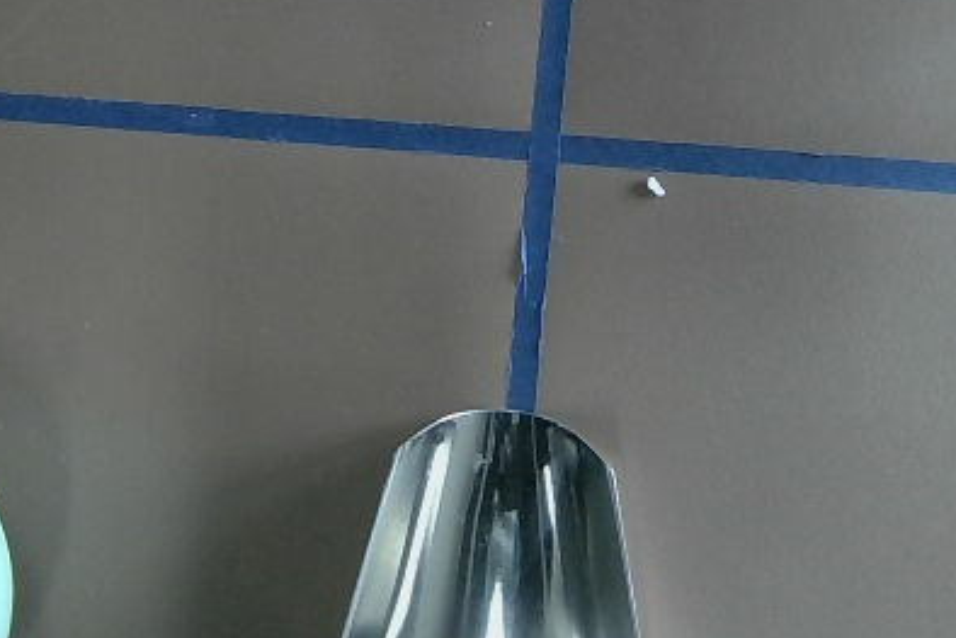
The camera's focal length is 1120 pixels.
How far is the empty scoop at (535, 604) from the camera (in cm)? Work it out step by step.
True size ≈ 8.8 cm
Opposite edges: (353, 604), (634, 604)
Size in the image = 634 - 353 = 281 px
Distance from the camera = focal length · true size / size in the image = 1120 · 8.8 / 281 = 35.1 cm
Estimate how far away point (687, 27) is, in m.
0.382
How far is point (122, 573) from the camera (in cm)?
38.4
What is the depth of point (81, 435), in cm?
38.9
